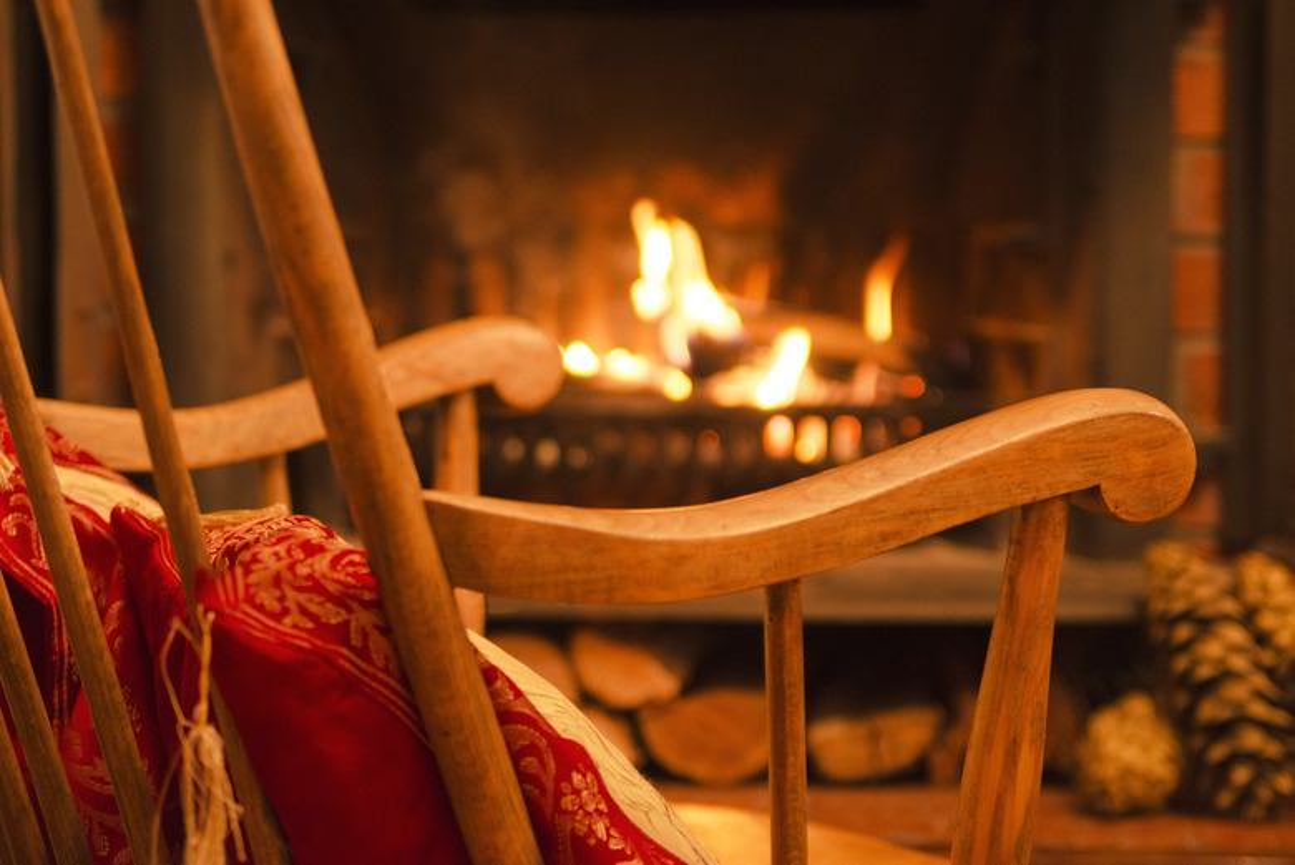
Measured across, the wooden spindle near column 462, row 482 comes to 1.2 inches.
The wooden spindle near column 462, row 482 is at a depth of 53.1 inches.
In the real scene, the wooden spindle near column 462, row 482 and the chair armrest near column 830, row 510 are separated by 17.6 inches, point to point.
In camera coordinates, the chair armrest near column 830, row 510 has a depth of 38.0 inches.
